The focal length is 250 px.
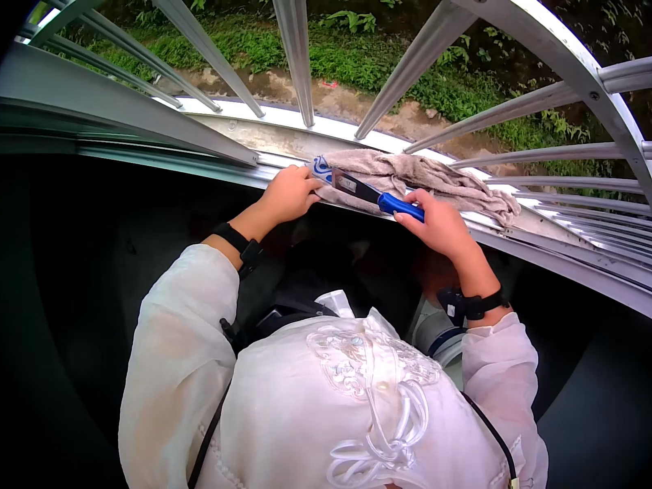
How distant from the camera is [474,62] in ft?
4.523

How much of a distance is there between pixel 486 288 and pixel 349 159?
0.340 m

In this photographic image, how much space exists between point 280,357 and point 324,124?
0.460m

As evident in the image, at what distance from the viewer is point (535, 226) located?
554 millimetres

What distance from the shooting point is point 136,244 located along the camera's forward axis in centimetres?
172.4

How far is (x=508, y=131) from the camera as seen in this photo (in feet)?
5.641

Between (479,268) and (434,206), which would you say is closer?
(479,268)

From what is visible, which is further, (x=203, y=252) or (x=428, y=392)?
(x=203, y=252)

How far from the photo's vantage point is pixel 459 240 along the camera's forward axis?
303 millimetres

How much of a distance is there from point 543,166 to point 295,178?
2802 millimetres

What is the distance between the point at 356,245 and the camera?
1.284 metres

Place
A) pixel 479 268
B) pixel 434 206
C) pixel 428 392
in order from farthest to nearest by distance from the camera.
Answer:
1. pixel 434 206
2. pixel 479 268
3. pixel 428 392

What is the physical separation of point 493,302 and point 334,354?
0.766ft

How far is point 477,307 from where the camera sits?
295 mm

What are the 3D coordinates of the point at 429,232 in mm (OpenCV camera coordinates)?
(144, -17, 329)

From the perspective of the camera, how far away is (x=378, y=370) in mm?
216

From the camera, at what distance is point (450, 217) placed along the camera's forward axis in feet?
1.045

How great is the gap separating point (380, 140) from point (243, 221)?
342 mm

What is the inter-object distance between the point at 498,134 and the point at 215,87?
2.639 meters

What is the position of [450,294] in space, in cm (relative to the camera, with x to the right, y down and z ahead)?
(18.8, 7.8, 34.3)

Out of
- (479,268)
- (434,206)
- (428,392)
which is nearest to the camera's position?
(428,392)

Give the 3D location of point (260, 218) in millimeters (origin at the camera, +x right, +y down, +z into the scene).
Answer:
(-97, -38, 357)
